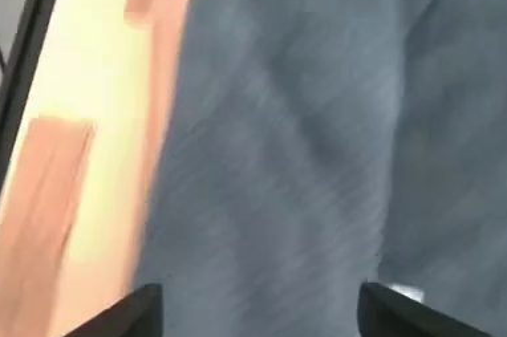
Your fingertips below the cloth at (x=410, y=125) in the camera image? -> Yes.
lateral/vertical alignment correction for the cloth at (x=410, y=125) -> Correction is 4.2 inches to the right and 0.9 inches up.
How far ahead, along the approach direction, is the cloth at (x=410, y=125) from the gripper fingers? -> 7.6 inches ahead.
